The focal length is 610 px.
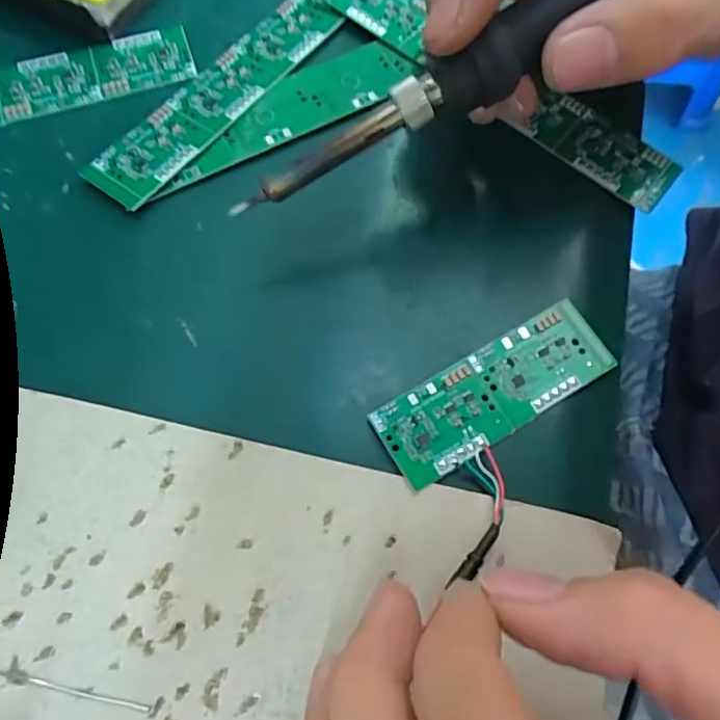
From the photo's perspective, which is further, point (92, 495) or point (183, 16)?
point (183, 16)

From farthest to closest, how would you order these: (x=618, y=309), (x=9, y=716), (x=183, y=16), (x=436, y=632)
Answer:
1. (x=183, y=16)
2. (x=618, y=309)
3. (x=9, y=716)
4. (x=436, y=632)

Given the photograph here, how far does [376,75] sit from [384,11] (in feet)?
0.091

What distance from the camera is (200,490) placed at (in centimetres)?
16.7

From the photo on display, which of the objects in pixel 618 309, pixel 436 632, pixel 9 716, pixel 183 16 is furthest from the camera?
pixel 183 16

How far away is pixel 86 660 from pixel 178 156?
0.486 feet

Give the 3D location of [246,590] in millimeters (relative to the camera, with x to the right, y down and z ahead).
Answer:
(-29, 59, 160)

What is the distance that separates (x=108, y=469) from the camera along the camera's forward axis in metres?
0.166

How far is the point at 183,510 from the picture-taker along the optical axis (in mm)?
165

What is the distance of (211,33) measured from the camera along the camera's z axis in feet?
0.739

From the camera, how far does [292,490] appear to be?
6.62 inches

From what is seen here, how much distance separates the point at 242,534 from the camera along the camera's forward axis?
0.164 meters

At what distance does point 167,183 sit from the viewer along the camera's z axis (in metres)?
0.197

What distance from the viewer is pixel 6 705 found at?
0.489 ft

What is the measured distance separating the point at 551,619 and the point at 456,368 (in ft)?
0.261

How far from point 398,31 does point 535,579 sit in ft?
0.633

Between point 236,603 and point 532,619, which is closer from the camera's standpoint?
point 532,619

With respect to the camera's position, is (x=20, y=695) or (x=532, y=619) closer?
(x=532, y=619)

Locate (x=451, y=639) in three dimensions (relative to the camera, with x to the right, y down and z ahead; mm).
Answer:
(15, 47, 105)

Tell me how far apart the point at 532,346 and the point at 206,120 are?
0.435 feet

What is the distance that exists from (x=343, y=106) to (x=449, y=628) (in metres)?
0.171

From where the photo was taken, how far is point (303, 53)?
0.714 feet

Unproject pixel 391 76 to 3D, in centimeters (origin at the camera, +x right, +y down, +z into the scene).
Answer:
(1.1, -10.3, 21.7)
